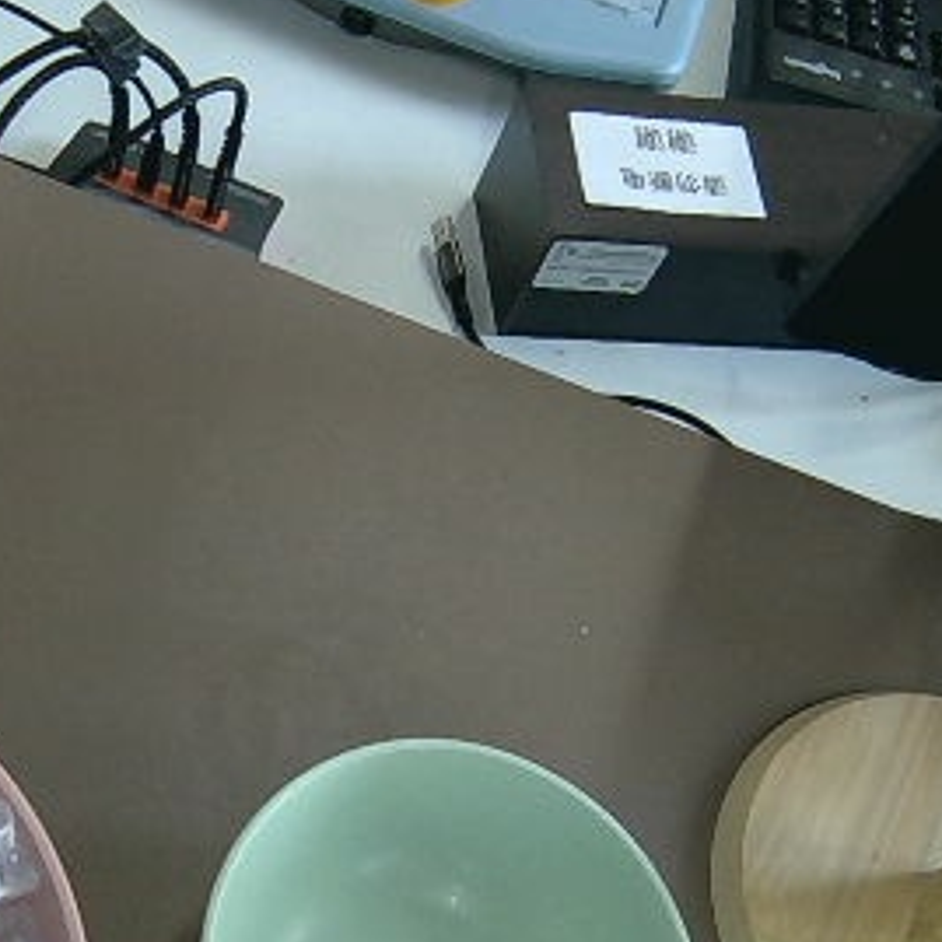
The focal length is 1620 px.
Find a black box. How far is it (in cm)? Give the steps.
Position in the image: (565, 264)
Opposite edges: (680, 342), (706, 98)
Apparent size = sqrt((706 - 680)^2 + (342 - 98)^2) = 245 px
True size ≈ 10.3 cm
Distance from the camera = focal length * true size / apparent size = 1620 * 10.3 / 245 = 68.1 cm
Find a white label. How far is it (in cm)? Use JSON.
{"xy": [667, 166], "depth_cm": 67.7}
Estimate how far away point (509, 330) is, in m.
0.710
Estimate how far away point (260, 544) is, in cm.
52.8
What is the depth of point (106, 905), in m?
0.470
